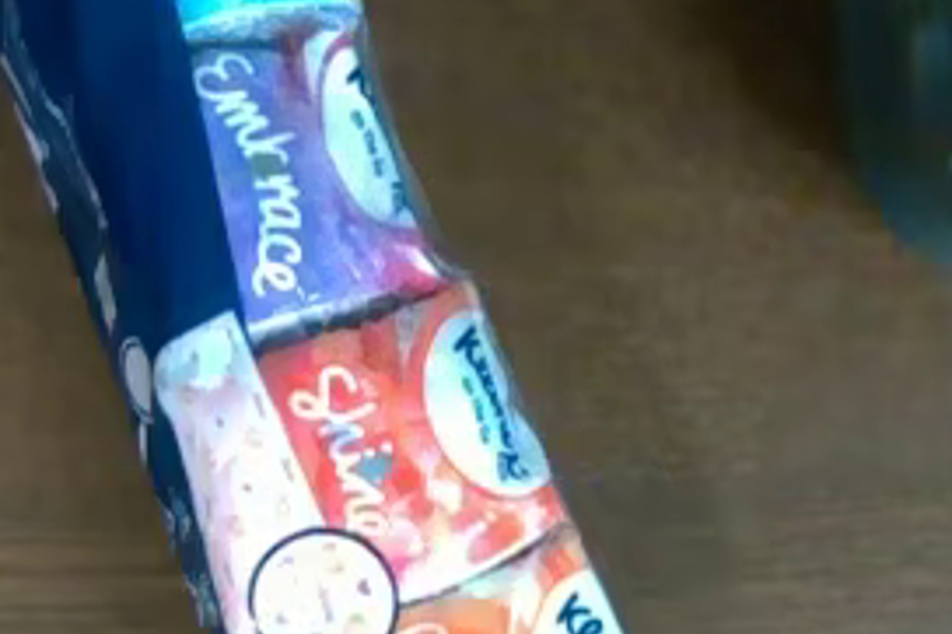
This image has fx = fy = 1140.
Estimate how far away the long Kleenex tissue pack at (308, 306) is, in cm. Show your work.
Actual size ≈ 6.6 cm
Opposite edges: (120, 380), (436, 256)
Size in pixels = √((436 − 120)² + (380 − 256)²) = 339 px
Depth = focal length × actual size ÷ size in pixels = 1140 × 6.6 ÷ 339 = 22.2 cm
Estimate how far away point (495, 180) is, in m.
0.28
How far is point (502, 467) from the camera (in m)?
0.21
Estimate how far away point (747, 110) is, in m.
0.29
